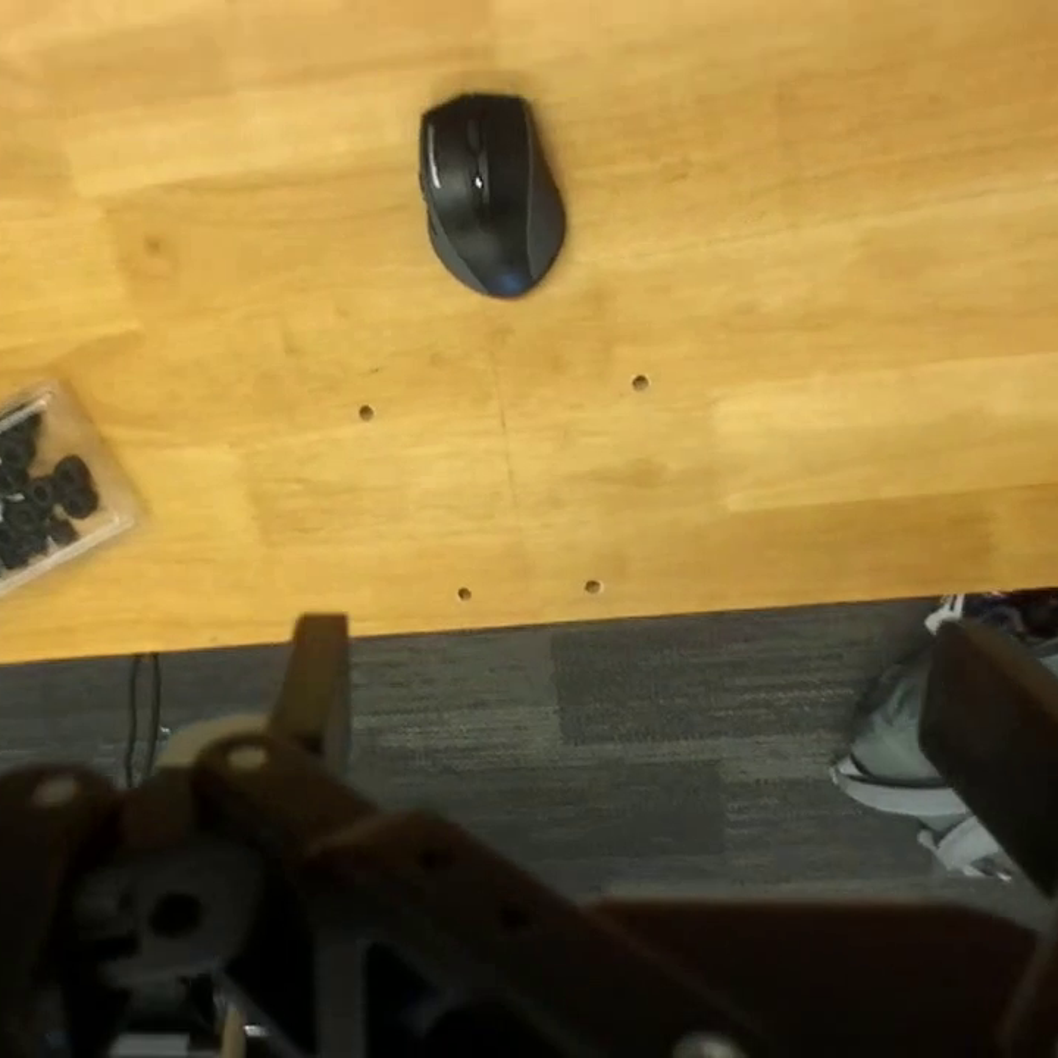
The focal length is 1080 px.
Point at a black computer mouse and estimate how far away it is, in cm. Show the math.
Location: (492, 200)
Endpoints: (455, 99), (520, 294)
Size in the image = sqrt((520 - 455)^2 + (294 - 99)^2) = 206 px
Real size ≈ 10.3 cm
Distance = focal length * real size / size in the image = 1080 * 10.3 / 206 = 54.0 cm
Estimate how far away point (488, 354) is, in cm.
61.4
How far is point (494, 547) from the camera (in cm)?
67.0
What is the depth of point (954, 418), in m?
0.591
